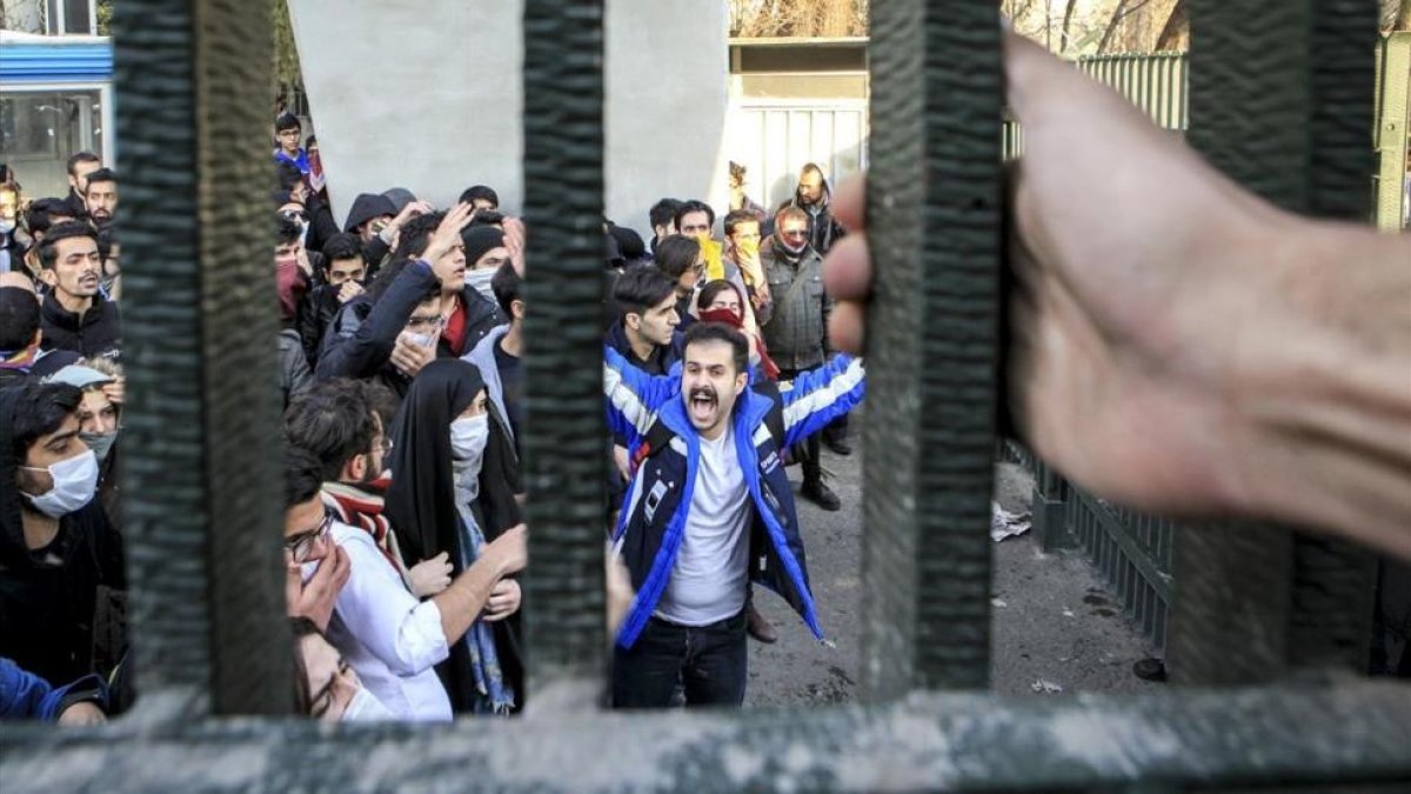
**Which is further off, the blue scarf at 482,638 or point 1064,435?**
The blue scarf at 482,638, it's more distant.

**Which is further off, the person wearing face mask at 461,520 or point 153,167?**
The person wearing face mask at 461,520, it's more distant.

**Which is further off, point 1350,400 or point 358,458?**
Point 358,458, it's more distant.

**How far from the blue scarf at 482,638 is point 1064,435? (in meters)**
It comes to 2.25 metres.

